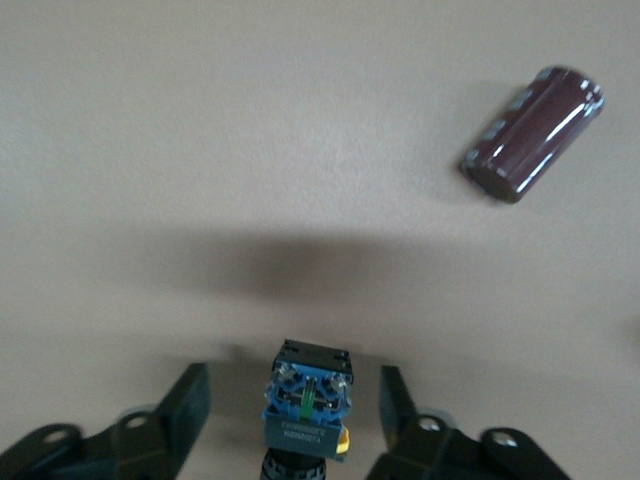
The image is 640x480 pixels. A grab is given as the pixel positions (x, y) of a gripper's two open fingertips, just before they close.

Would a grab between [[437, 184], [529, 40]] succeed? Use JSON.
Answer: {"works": false, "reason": "slips"}

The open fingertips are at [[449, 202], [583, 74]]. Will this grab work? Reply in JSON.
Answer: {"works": true}

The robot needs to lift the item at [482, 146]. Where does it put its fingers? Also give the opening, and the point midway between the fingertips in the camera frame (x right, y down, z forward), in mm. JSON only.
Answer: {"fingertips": [[475, 102], [559, 177]], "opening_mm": 51, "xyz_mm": [87, -45, 172]}

